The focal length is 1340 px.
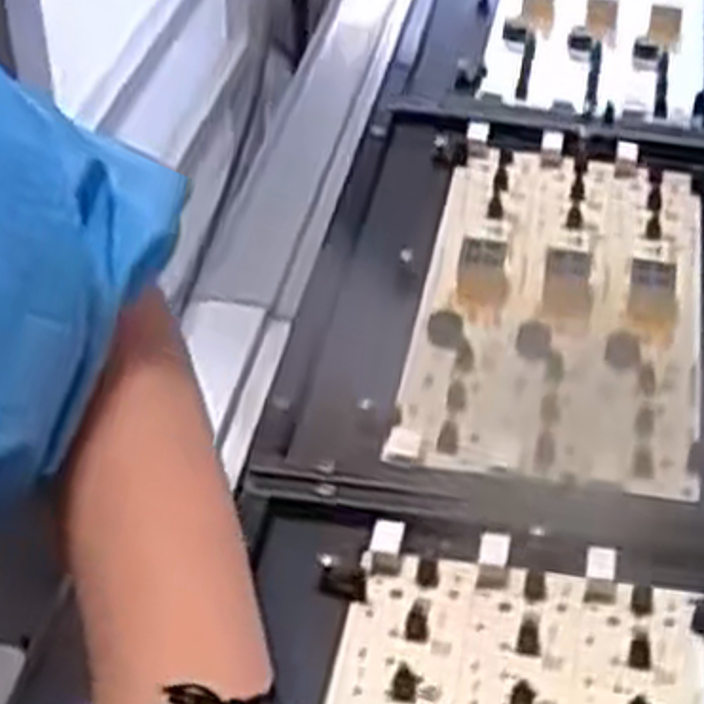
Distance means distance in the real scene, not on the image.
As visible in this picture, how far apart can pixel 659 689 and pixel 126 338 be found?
0.710 ft

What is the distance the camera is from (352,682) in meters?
0.464

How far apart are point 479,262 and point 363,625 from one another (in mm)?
229

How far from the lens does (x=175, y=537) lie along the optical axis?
404 millimetres

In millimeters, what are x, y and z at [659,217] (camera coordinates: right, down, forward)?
(162, -71, 706)

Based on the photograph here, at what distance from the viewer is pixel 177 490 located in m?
0.411

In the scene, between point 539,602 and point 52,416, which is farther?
point 539,602

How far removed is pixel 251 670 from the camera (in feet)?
1.273

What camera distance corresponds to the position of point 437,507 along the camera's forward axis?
52.9cm

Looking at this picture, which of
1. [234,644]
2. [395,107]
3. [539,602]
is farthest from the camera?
[395,107]

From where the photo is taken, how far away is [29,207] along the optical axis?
40.1 centimetres

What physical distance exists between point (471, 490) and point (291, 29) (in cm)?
162.5

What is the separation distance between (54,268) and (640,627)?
0.239m

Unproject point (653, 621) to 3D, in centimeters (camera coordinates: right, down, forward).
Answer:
(11.1, 10.0, 48.3)

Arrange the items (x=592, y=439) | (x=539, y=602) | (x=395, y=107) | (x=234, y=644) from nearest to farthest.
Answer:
(x=234, y=644) < (x=539, y=602) < (x=592, y=439) < (x=395, y=107)

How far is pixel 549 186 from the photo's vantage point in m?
0.728

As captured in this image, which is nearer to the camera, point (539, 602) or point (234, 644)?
point (234, 644)

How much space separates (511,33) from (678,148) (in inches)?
6.58

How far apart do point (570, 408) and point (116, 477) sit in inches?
9.50

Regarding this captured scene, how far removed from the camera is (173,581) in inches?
15.71

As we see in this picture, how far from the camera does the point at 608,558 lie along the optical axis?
50.1 centimetres

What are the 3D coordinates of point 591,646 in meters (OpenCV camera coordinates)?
(0.086, 0.106, 0.475)
